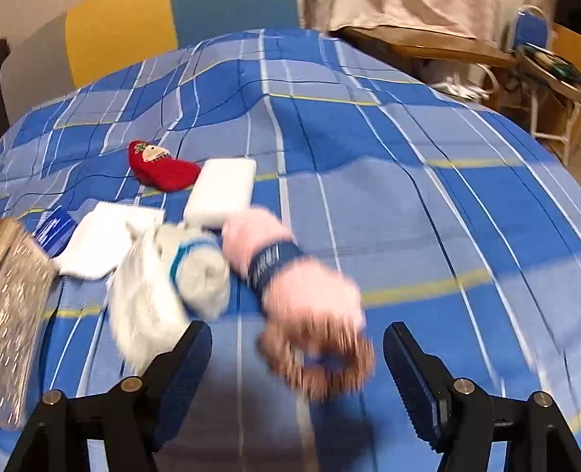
camera-nearest of the brown-pink scrunchie near (323, 361) and the blue plaid tablecloth near (444, 245): The brown-pink scrunchie.
point-to-point distance the blue plaid tablecloth near (444, 245)–the grey-yellow-blue chair near (154, 19): 95.3 centimetres.
Euclidean the folded white cloth near (101, 241)–the brown-pink scrunchie near (323, 361): 24.4 centimetres.
farther from lens, the grey-yellow-blue chair near (154, 19) or the white packet near (145, 308): The grey-yellow-blue chair.
the rolled grey-white sock near (198, 270) → the white block near (222, 190) length: 10.8 centimetres.
